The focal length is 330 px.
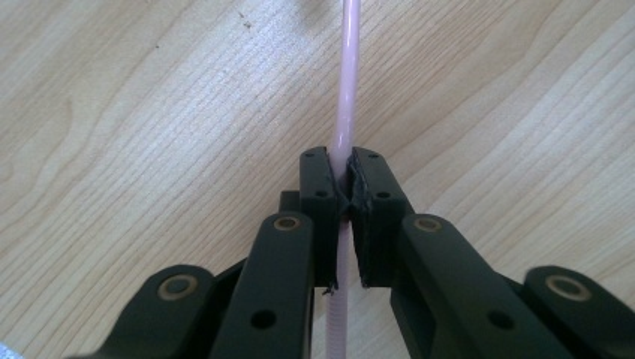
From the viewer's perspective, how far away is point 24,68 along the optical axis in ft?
0.406

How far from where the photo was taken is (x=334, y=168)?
0.356ft

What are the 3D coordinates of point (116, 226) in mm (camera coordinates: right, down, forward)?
(-86, 21, 139)

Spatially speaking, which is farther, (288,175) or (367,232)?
(288,175)

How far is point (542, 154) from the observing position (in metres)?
0.145

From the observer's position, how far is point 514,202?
14.9cm

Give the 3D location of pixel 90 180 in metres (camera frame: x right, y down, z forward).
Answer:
(-0.094, 0.001, 0.134)

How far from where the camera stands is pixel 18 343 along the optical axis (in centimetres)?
14.8

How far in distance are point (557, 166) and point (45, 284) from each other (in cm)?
23.7

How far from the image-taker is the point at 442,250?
6.8cm

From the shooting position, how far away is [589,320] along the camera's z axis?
0.053m

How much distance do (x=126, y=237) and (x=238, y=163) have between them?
5.9cm

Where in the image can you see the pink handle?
(346, 90)

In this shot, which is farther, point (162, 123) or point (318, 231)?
point (162, 123)

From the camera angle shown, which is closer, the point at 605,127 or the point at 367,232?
the point at 367,232

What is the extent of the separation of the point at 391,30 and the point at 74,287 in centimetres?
17.7

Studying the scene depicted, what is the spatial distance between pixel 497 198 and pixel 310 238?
114 mm

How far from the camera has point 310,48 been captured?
0.129 m
